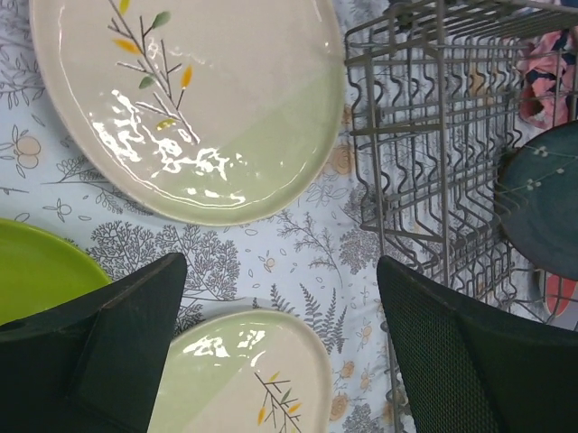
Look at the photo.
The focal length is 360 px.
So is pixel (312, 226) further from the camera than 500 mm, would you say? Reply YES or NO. NO
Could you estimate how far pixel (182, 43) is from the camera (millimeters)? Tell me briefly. Close to 212 mm.
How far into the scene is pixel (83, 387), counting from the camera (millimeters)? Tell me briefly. Close to 76 mm.
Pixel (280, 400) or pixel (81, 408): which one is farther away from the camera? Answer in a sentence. Pixel (280, 400) is further away.
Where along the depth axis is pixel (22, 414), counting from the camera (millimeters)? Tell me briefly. 62 mm from the camera.
